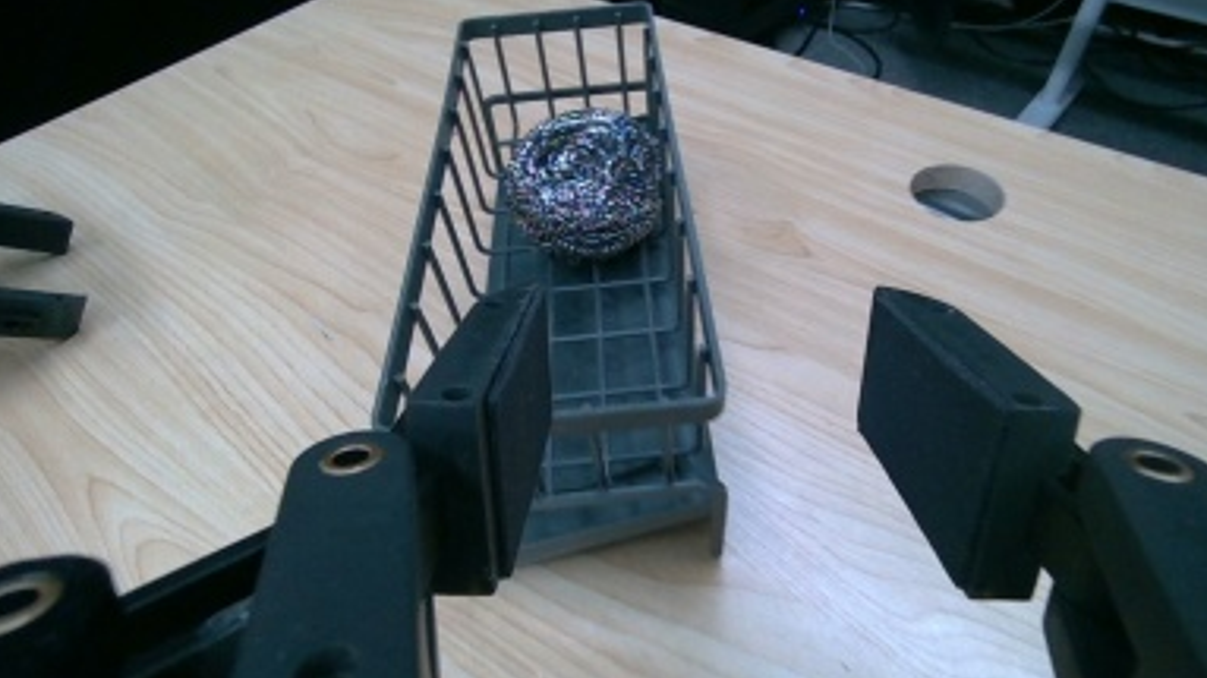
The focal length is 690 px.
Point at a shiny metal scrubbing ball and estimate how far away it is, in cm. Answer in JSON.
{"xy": [581, 184], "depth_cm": 26.3}
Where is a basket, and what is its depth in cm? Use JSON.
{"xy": [663, 364], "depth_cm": 26.2}
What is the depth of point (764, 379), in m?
0.301
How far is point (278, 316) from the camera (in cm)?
34.3
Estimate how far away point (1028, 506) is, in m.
0.073
